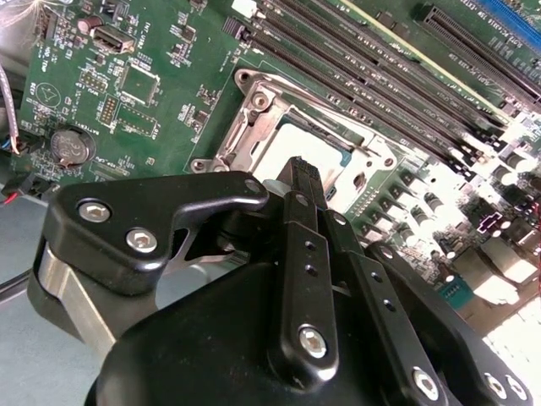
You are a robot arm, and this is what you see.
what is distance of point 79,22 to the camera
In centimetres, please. The depth is 14.5 centimetres.
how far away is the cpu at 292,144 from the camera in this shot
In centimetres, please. Looks like 17.8 centimetres.
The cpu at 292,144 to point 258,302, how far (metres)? Estimated: 0.115 metres.
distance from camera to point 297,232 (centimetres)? Roughly 9.9 centimetres.
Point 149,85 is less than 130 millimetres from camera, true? nope
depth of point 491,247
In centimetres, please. Looks like 21.8 centimetres.
